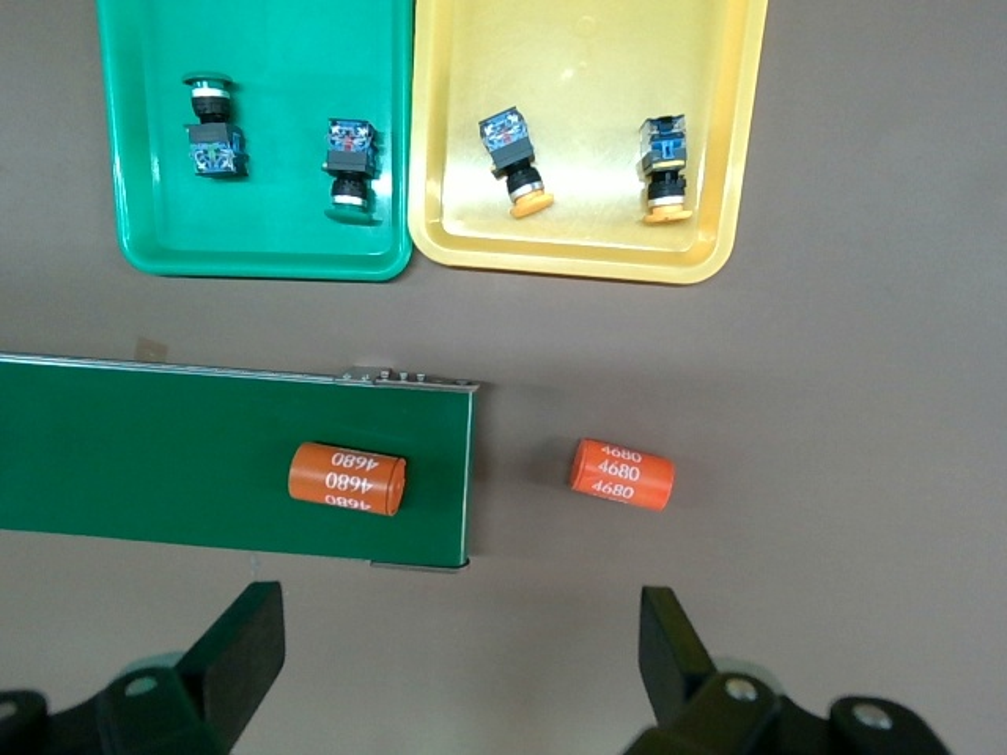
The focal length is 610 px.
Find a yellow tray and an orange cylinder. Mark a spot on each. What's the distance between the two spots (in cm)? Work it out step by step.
Yellow tray: pixel (586, 66), depth ≈ 49.2 cm
Orange cylinder: pixel (334, 475), depth ≈ 47.7 cm
Difference across the image ≈ 38.6 cm
Depth difference = 49.2 - 47.7 = 1.5 cm
Straight-line distance = sqrt(difference across the image^2 + depth difference^2) = sqrt(38.6^2 + 1.5^2) = 38.6 cm
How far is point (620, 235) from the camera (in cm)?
51.7
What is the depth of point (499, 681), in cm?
60.5
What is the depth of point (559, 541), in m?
0.573
